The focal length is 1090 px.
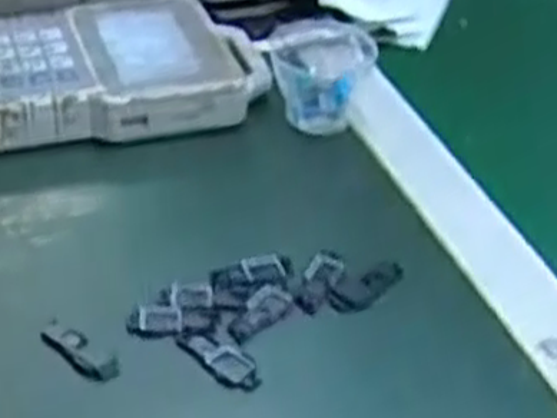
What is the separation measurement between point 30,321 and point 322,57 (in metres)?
0.29

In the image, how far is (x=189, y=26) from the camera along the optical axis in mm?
626

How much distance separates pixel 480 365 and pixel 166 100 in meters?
0.22

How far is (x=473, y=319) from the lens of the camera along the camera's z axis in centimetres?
49.1

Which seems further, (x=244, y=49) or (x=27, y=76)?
(x=244, y=49)

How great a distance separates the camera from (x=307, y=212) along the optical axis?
54.1 centimetres

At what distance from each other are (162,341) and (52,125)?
156 mm

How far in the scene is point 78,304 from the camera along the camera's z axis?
468 millimetres

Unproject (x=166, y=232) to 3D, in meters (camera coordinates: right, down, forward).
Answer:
(-0.053, 0.011, 0.518)

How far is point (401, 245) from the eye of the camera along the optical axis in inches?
20.60

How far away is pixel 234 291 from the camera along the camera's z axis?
0.49 meters

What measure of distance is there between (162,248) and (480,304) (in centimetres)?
14.7

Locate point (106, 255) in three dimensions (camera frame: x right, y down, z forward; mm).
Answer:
(-78, 21, 496)

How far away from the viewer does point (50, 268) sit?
0.49m

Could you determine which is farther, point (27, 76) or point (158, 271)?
point (27, 76)

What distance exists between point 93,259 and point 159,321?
48 mm

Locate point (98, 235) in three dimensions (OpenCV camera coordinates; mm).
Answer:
(-85, 12, 510)

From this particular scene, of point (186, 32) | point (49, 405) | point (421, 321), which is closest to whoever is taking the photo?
point (49, 405)

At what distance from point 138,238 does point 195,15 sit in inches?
6.88

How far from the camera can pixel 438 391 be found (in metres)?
0.45

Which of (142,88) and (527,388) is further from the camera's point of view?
(142,88)

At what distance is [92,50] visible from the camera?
1.964ft

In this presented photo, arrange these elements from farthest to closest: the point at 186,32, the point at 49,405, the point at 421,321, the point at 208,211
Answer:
the point at 186,32, the point at 208,211, the point at 421,321, the point at 49,405
